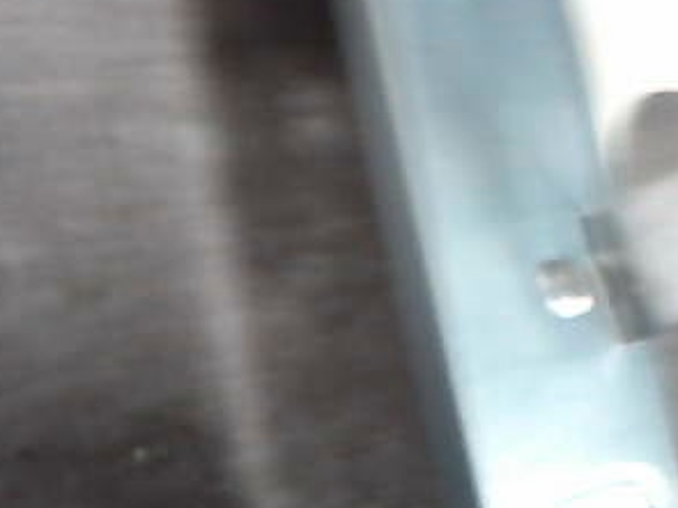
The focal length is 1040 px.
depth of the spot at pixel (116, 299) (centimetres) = 12.9
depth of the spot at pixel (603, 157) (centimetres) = 15.3
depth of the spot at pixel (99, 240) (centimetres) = 13.0
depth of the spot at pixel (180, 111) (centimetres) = 14.1
